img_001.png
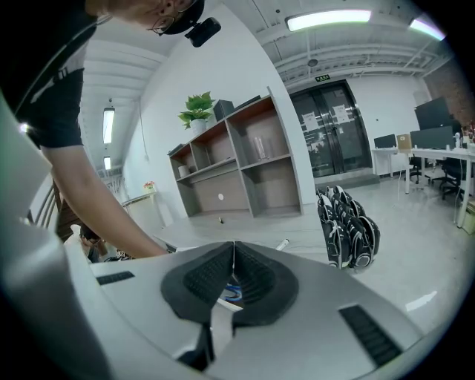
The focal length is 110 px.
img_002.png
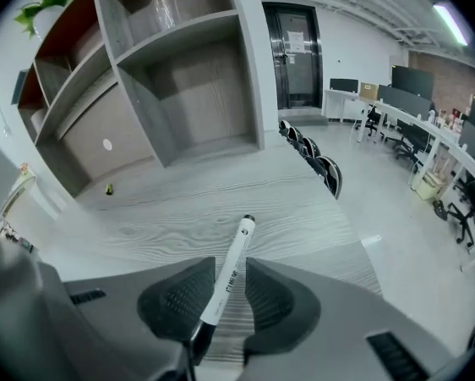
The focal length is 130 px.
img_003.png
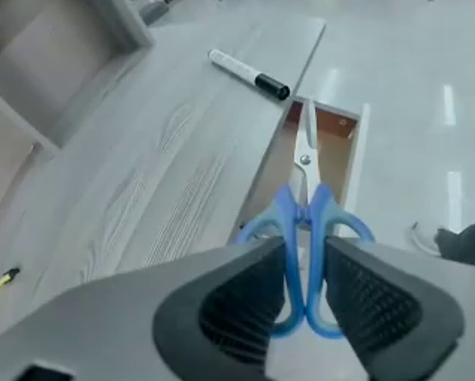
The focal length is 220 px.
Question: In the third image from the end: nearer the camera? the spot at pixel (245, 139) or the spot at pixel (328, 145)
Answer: The spot at pixel (245, 139) sits closer.

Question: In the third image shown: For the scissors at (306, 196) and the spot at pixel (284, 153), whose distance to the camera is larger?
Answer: It's the spot at pixel (284, 153).

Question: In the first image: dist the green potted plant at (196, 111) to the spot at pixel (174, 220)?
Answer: That's roughly 141.6 cm.

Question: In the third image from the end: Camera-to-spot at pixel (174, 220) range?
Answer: 144.6 cm, roughly.

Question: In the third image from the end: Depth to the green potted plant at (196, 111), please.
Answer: Roughly 61.5 cm.

